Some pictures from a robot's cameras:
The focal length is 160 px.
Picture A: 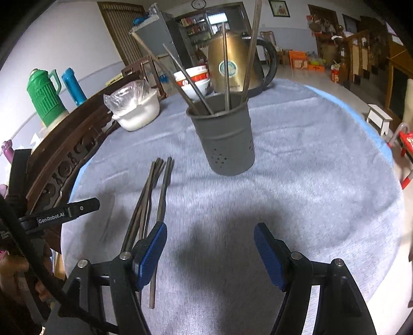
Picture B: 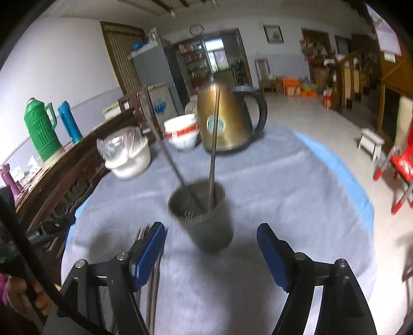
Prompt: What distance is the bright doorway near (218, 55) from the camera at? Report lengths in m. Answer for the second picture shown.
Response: 3.468

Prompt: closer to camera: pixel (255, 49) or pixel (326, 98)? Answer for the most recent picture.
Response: pixel (326, 98)

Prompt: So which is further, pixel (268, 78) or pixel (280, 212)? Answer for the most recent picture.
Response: pixel (268, 78)

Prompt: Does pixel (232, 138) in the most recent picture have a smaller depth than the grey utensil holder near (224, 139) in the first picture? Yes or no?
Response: no

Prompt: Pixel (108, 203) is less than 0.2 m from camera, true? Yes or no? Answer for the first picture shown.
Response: no

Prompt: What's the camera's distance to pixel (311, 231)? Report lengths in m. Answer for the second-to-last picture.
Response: 0.144

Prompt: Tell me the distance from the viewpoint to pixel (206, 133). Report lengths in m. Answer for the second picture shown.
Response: 0.437

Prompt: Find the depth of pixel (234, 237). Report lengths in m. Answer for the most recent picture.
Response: 0.256

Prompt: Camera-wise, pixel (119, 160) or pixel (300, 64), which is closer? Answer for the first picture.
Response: pixel (119, 160)

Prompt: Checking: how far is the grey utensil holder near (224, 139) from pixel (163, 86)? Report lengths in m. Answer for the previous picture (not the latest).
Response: 2.010

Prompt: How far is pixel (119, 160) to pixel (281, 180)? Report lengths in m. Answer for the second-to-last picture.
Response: 0.384

